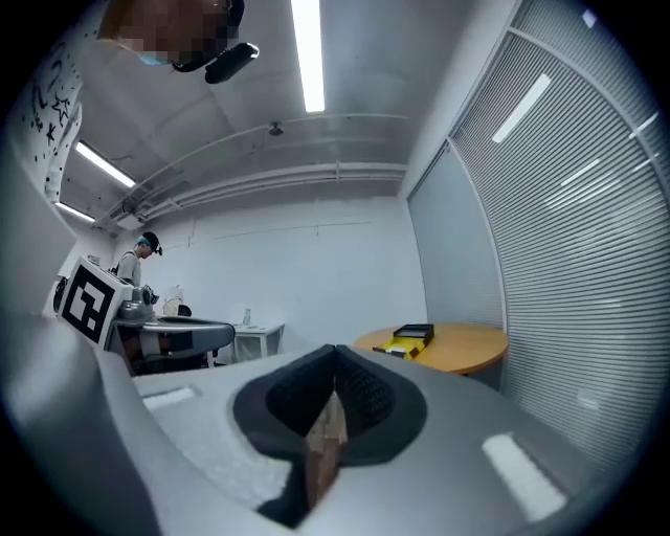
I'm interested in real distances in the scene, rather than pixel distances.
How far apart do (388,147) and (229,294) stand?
350.2 centimetres

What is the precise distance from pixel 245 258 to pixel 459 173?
285.7 cm

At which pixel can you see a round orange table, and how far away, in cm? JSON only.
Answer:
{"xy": [456, 344], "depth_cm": 69.9}

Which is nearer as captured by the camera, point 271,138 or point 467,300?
point 467,300

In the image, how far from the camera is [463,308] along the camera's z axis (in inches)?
47.12

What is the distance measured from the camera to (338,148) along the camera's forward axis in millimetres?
2201

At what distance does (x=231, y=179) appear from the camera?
77.46 inches

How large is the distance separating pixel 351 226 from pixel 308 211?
2.382 ft

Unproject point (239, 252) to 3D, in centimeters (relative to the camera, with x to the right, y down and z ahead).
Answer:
(-154.2, -22.8, 229.0)

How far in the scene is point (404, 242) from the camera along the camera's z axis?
2282 millimetres

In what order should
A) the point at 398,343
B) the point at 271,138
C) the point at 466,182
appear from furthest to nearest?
the point at 271,138 → the point at 466,182 → the point at 398,343

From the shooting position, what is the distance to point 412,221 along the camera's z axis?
2.05m

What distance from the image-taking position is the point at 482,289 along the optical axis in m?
0.98

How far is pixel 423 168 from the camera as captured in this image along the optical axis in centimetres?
153.6

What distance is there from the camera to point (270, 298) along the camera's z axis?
2139 millimetres

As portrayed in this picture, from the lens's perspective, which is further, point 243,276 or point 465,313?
point 243,276

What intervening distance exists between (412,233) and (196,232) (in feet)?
12.35

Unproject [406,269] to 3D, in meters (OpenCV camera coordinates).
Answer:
(1.030, 0.036, 2.189)
